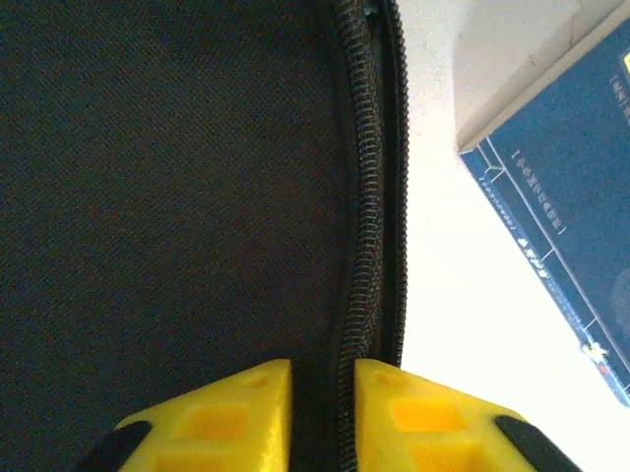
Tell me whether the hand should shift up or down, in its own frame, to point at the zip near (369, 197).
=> Move the gripper up.
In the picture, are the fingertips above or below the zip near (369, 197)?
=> In the picture, the fingertips are below the zip near (369, 197).
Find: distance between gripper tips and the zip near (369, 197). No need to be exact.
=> Around 0.05 m, I'd say.
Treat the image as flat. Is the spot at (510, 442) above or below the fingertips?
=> The spot at (510, 442) appears below the fingertips in the image.
